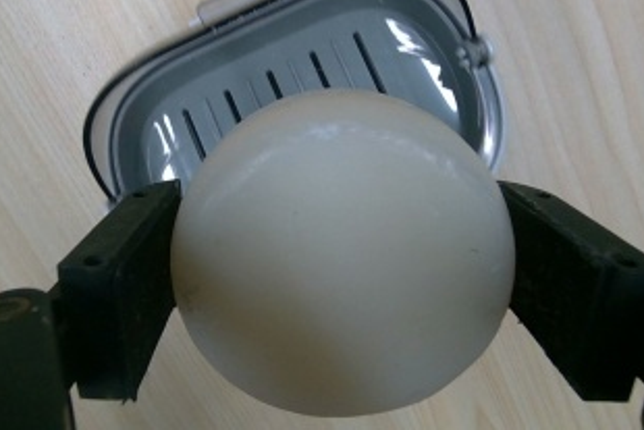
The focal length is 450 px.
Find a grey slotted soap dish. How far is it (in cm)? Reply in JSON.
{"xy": [368, 28], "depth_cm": 17.6}
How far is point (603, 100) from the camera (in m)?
0.191
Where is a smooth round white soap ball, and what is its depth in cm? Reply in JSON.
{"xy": [343, 239], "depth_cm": 7.6}
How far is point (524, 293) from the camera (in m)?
0.086
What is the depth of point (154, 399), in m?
0.219
